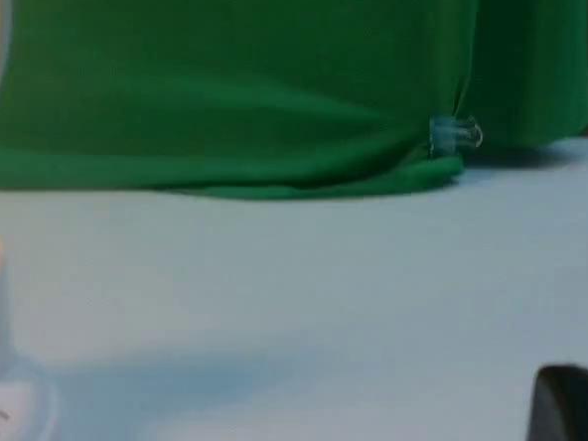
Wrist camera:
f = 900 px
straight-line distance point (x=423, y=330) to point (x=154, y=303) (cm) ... 15.2
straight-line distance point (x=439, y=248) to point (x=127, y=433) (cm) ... 25.7
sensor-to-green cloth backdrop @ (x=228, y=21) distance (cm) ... 62.8
